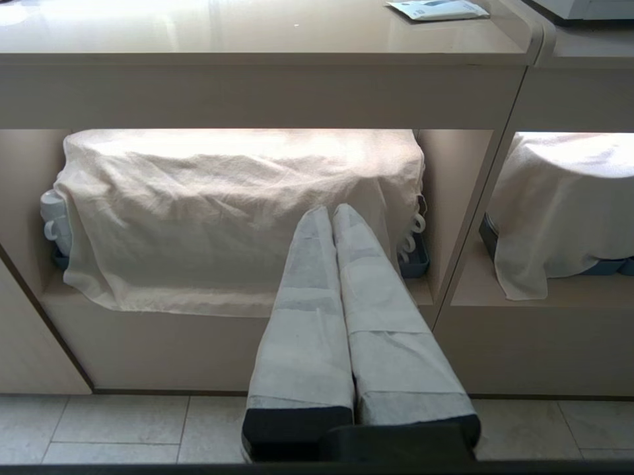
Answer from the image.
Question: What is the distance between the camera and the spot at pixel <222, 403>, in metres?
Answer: Its depth is about 1.119 metres.

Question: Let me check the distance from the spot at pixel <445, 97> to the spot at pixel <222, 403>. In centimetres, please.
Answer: 93.1 centimetres

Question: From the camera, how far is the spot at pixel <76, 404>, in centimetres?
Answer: Close to 109.8 centimetres.

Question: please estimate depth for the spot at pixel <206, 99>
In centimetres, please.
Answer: Approximately 55.4 centimetres.

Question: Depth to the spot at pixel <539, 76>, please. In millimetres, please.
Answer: The camera is 556 millimetres from the spot at pixel <539, 76>.

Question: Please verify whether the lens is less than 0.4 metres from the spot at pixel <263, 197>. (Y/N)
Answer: N

